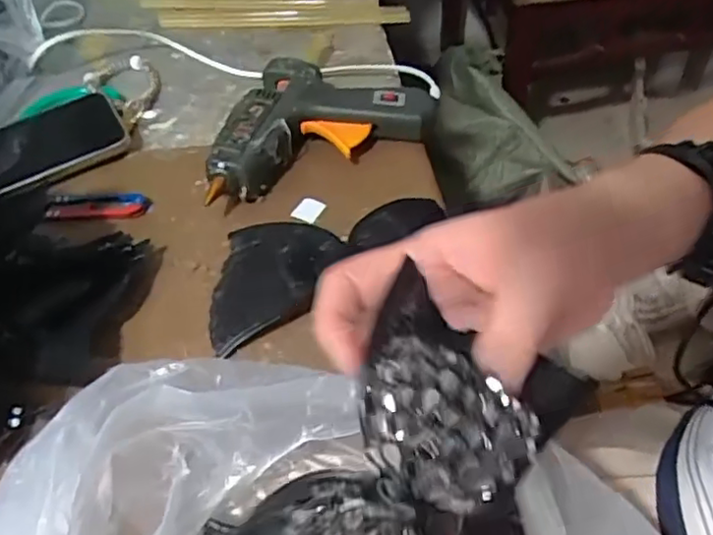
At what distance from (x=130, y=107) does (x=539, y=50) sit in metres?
0.997

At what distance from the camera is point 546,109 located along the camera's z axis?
1.712 m

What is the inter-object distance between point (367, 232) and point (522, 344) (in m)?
0.261

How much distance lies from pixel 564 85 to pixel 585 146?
0.673ft

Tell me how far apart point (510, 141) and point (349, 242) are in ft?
2.631

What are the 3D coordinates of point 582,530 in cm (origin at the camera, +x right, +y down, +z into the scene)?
(10.8, 12.6, 29.9)

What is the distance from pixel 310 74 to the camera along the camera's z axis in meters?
0.556

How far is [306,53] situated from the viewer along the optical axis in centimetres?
66.1

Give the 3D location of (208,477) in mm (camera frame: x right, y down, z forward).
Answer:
(-79, 113, 342)

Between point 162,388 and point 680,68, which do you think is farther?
point 680,68

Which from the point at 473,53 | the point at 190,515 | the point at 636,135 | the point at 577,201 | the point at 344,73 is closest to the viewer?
the point at 577,201

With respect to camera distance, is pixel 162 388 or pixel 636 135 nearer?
pixel 162 388

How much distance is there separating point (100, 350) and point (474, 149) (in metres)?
0.903

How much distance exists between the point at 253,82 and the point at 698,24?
1.100 m

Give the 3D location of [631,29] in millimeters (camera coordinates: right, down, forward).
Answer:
(565, -489, 1282)

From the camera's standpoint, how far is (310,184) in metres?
0.522

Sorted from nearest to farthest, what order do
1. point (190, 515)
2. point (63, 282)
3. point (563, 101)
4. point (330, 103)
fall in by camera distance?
point (190, 515)
point (63, 282)
point (330, 103)
point (563, 101)

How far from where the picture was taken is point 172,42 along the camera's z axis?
663 millimetres

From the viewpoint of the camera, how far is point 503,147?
46.62 inches

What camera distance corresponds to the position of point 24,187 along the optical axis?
1.698 feet

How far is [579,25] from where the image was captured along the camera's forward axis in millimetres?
1245

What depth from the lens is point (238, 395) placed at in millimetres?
324

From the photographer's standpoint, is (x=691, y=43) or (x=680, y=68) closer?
(x=691, y=43)
